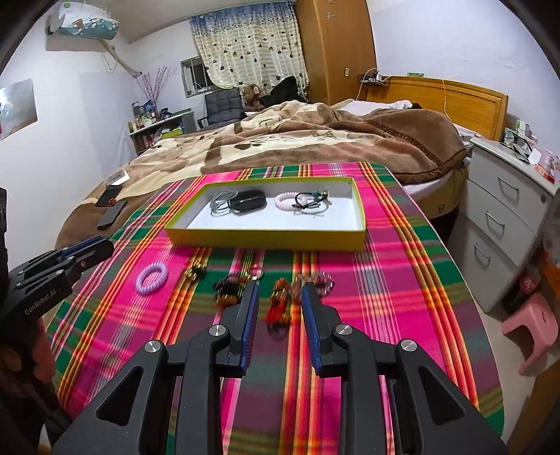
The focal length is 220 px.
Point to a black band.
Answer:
[249,202]

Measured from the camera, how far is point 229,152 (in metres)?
0.86

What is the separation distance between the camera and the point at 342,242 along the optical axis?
9.68 inches

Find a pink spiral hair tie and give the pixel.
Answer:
[284, 201]

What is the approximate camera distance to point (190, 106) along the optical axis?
7.326 feet

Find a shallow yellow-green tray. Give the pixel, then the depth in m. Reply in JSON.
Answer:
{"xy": [266, 238], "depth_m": 0.264}

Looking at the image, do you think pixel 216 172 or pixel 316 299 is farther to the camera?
pixel 216 172

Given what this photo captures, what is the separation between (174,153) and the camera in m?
1.01

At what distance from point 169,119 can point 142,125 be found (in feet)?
1.30

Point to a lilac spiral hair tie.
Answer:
(152,278)

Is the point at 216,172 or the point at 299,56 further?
the point at 299,56

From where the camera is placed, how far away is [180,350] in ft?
0.23

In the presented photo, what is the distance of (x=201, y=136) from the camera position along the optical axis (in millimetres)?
1336

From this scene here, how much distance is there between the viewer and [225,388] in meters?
0.14

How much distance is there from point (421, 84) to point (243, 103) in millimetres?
1986

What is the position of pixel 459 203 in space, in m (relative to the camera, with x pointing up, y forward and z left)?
(0.127, 0.647, -0.740)

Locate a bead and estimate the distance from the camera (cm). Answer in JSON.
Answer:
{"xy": [316, 194], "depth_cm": 35.3}

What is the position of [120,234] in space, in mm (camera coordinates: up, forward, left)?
(1, 363, 331)

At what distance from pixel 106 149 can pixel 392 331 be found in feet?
8.04

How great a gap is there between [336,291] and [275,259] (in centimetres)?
8.6

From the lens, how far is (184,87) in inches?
82.14

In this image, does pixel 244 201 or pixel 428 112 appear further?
pixel 428 112
